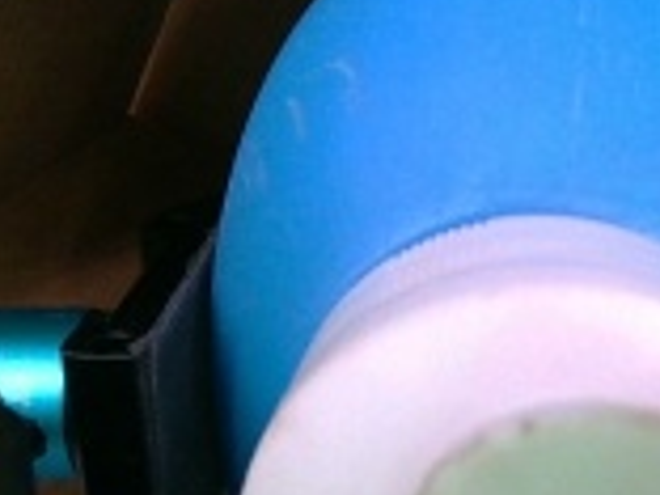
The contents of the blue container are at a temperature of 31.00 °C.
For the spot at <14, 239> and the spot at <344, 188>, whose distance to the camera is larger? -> spot at <14, 239>
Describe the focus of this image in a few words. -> Soft and rather blurry
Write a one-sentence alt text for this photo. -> A close-up of a blue container with a pale pinkish-white cap, next to a black and shiny teal object against a dark brown background.
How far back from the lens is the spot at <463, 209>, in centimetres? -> 7.4
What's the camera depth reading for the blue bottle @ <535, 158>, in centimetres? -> 7.4
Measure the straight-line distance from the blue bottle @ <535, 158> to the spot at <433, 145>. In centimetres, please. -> 0.9
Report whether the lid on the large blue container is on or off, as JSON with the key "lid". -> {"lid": "on"}
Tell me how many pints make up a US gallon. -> There are 8 pints in a US gallon.
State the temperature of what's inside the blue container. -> 31.00 °C
